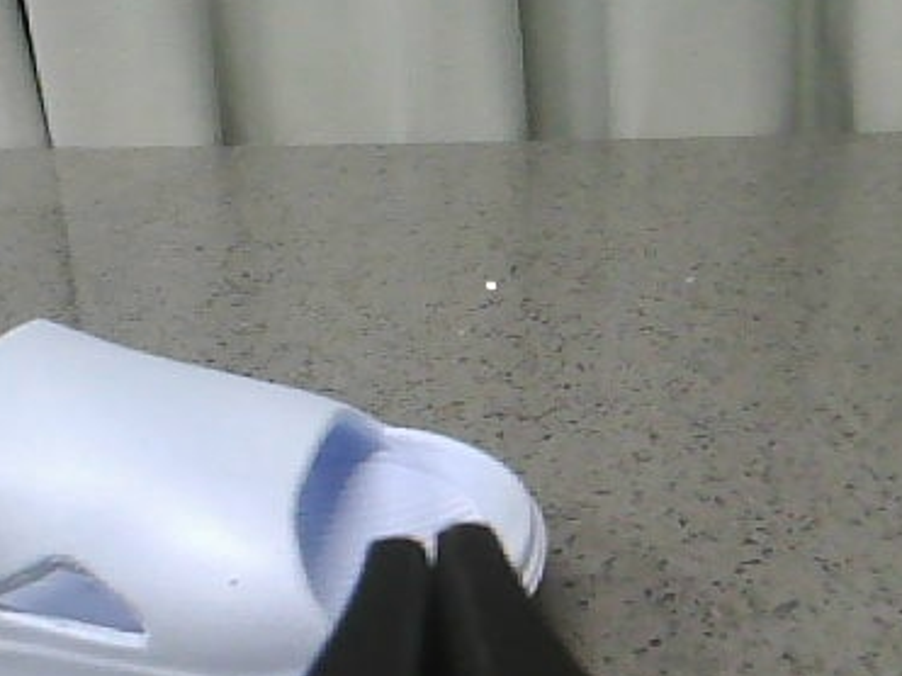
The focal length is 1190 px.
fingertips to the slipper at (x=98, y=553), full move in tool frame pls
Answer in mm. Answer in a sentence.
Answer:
Move 62 millimetres to the left, 52 millimetres down and 93 millimetres forward.
